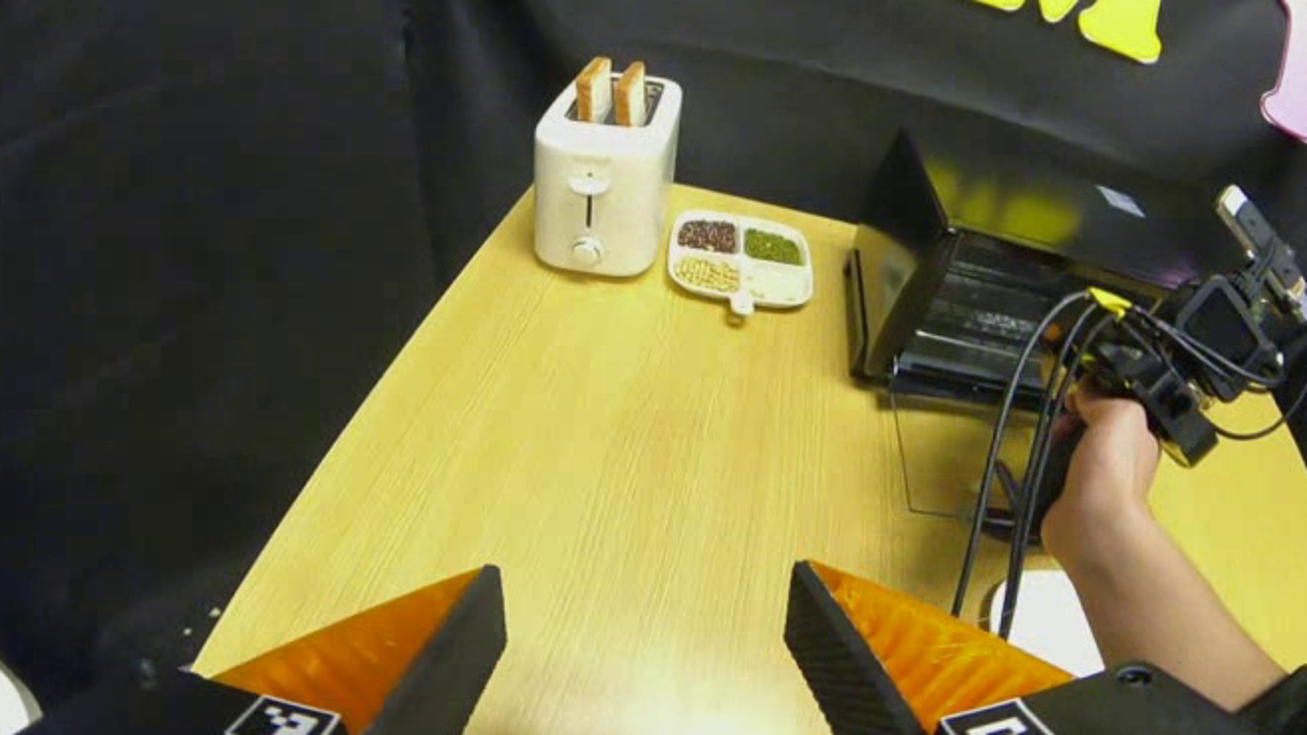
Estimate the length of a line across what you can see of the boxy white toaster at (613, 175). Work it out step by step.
Actual size: about 12.4 cm
Edge pixels: (535, 175), (674, 175)
Apparent size = 674 - 535 = 139 px
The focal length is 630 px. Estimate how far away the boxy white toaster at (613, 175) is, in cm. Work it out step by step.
Depth = focal length * actual size / apparent size = 630 * 12.4 / 139 = 56.2 cm
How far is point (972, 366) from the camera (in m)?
0.542
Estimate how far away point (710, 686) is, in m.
0.319
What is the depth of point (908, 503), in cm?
45.9
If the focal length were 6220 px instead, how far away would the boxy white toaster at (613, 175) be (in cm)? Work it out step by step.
Depth = focal length * actual size / apparent size = 6220 * 12.4 / 139 = 554.9 cm
